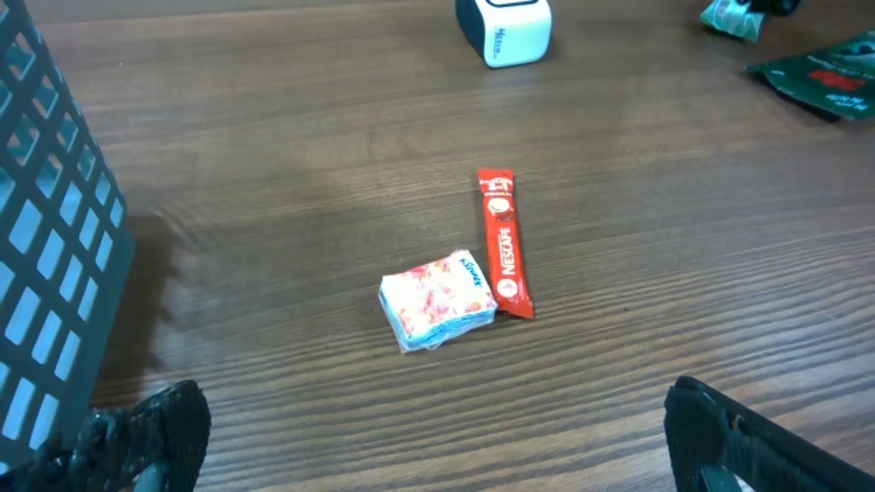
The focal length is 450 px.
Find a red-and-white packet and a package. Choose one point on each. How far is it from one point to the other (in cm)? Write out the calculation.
Red-and-white packet: at (496, 178), depth ≈ 40.7 cm
Package: at (435, 298), depth ≈ 30.4 cm
Offset across the image ≈ 11.3 cm
Depth offset = 40.7 - 30.4 = 10.3 cm
Total distance = sqrt(offset across the image^2 + depth offset^2) = sqrt(11.3^2 + 10.3^2) = 15.3 cm
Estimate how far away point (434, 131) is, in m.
0.46
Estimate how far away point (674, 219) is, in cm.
40.4
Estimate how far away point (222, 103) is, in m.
0.46
